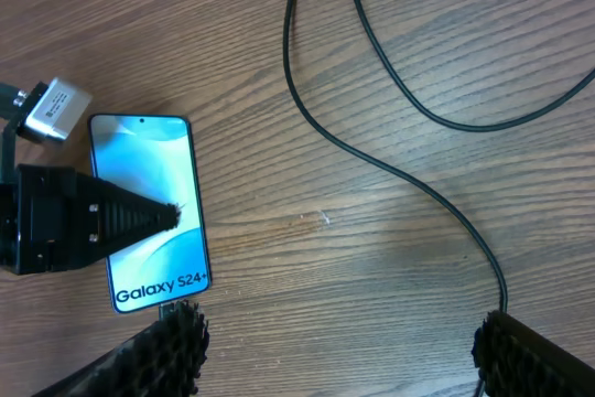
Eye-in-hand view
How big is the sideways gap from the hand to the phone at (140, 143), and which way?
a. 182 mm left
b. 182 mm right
a.
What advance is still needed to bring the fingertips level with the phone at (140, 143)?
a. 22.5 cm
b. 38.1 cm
a.
